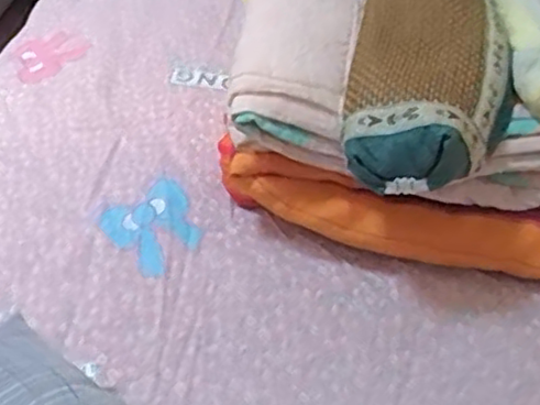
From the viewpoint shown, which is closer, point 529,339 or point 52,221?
point 529,339

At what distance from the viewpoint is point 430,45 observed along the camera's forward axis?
0.696 metres

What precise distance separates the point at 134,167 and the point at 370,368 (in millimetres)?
355

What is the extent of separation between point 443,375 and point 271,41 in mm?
356

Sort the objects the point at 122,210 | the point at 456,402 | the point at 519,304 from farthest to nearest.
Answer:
the point at 122,210
the point at 519,304
the point at 456,402

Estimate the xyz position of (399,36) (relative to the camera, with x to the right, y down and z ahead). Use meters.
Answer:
(0.128, -0.163, 0.718)

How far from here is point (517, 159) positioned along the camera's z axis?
67.1 cm

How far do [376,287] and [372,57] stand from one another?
0.229 metres

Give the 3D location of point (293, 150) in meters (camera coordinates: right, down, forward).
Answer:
(0.022, -0.050, 0.692)

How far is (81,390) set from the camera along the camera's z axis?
1.746 ft

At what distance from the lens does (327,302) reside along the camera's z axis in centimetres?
72.9

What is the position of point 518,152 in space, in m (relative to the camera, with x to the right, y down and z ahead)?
(0.228, -0.046, 0.672)

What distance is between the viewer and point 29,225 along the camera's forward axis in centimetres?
78.9

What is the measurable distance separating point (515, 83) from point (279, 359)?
0.342 m

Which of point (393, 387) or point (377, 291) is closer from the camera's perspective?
point (393, 387)

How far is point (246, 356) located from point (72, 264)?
0.205 meters

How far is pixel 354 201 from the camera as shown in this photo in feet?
2.367

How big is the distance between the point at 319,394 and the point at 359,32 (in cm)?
35.7

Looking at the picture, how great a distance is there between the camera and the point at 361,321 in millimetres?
716

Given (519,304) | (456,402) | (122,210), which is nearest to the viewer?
(456,402)

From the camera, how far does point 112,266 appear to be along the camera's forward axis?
745 millimetres

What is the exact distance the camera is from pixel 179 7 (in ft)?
3.640
